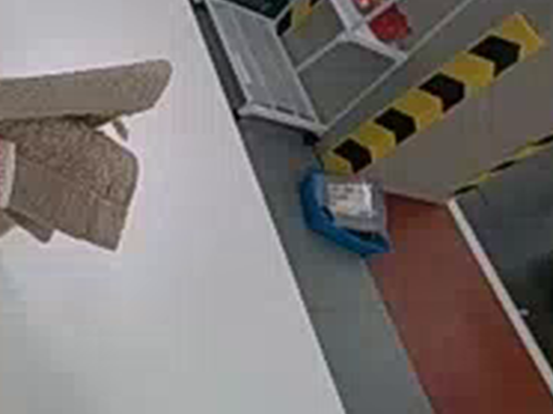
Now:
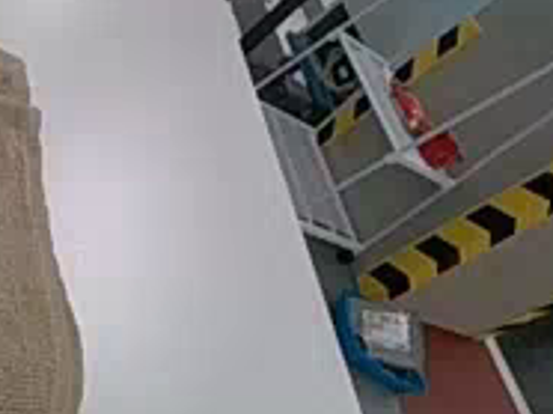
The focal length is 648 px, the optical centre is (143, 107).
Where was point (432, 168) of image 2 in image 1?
[384, 43]
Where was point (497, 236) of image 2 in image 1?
[449, 103]
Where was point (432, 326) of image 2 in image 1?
[396, 195]
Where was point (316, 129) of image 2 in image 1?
[275, 20]
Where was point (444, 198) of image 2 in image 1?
[398, 71]
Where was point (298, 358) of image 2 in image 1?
[209, 171]
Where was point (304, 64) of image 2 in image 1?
out of view
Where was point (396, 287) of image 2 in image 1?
[359, 161]
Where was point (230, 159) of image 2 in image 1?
[144, 14]
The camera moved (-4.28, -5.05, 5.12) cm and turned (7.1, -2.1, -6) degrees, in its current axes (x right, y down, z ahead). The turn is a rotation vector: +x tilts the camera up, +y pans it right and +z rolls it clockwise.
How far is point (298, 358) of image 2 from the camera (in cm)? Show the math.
In image 1: (209, 171)
Lens distortion: small
With the camera's turn undone = (209, 171) rotated by (-7.1, 2.1, 6) degrees = (223, 262)
Parallax in y = 262 − 358 = -96 px
Pixels from centre = 262 − 107 = 155 px
Depth = (focal length × move down − pixels from centre × move ahead) / parallax = (648 × (-5.05) − 155 × 5.12) / (-96) = (-3272.4 − 793.6) / (-96) = -4066 / (-96) = 42.4 cm
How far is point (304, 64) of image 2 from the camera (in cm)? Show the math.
In image 1: out of view, so can't triangulate
Depth by eye ≈ 276.6 cm
